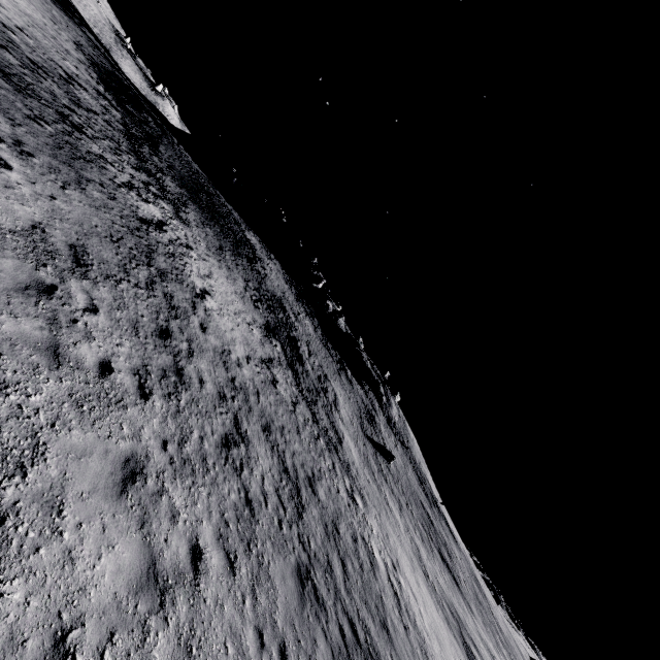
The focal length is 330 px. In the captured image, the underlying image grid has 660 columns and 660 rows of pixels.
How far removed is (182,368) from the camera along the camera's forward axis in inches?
404

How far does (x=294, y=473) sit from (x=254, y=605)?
22.8ft

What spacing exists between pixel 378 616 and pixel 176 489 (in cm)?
1041

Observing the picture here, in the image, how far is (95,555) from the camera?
4.33m

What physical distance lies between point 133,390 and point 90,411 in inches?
62.1

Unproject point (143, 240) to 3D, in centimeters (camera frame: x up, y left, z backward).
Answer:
(391, 816, -1446)

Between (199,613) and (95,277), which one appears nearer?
(199,613)

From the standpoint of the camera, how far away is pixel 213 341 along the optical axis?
1475 cm

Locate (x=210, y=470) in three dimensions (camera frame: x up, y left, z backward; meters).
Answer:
(-3.48, 2.95, -8.16)

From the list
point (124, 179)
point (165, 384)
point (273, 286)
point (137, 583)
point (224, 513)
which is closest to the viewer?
point (137, 583)

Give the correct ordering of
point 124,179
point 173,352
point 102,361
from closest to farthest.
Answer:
point 102,361 < point 173,352 < point 124,179

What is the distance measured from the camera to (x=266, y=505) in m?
9.63

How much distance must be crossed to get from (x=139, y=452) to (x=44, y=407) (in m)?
1.87

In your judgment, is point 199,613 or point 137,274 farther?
point 137,274

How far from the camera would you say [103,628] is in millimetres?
3887

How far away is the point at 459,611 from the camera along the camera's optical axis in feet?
97.2

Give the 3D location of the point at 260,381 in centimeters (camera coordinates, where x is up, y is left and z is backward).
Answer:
(-270, 368, -1747)

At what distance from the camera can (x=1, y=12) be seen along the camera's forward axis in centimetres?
1706

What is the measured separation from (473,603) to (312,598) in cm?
4452

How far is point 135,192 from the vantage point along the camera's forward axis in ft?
58.0

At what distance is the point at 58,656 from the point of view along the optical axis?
3.36 meters

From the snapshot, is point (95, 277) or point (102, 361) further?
point (95, 277)

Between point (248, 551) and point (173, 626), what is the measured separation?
9.49ft
